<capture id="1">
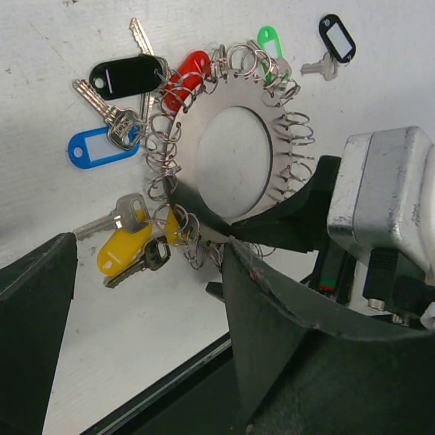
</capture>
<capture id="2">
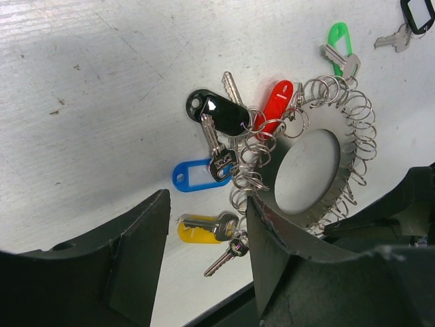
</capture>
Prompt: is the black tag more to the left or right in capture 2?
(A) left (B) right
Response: B

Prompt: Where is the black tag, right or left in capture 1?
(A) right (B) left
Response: B

